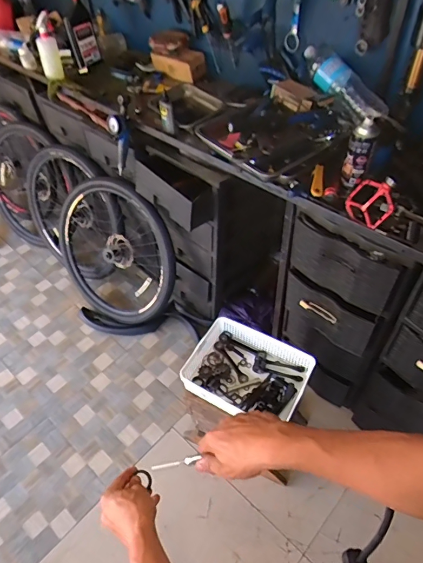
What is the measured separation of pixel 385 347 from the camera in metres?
1.169

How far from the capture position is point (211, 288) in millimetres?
1674

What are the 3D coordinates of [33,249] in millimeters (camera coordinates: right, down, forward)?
(-1018, -184, 2286)

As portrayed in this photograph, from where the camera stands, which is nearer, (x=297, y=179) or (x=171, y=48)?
(x=297, y=179)

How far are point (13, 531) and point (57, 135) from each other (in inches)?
64.09

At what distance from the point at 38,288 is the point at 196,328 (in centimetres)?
87.7

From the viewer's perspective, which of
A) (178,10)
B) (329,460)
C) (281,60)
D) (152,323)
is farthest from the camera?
(152,323)

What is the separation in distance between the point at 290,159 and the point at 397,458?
0.864 m

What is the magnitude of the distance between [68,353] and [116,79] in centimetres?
117.2

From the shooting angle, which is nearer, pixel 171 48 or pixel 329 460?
pixel 329 460

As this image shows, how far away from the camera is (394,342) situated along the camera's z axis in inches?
44.62

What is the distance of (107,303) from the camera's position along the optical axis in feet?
6.215

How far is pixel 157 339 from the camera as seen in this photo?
1.823 metres

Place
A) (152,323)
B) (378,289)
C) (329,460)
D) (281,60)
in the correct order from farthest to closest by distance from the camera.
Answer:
(152,323), (281,60), (378,289), (329,460)

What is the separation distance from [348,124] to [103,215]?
1.298 metres

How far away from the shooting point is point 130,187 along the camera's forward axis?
60.98 inches

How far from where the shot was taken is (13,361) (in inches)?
70.09

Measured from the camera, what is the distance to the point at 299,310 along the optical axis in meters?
1.285

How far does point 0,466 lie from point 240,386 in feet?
3.249

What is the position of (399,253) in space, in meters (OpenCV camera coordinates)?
(0.435, -0.066, 0.926)

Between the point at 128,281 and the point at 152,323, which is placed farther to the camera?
the point at 128,281

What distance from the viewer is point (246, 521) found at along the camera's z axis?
1318mm

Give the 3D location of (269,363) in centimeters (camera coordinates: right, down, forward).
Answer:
(17.7, 25.0, 121.5)
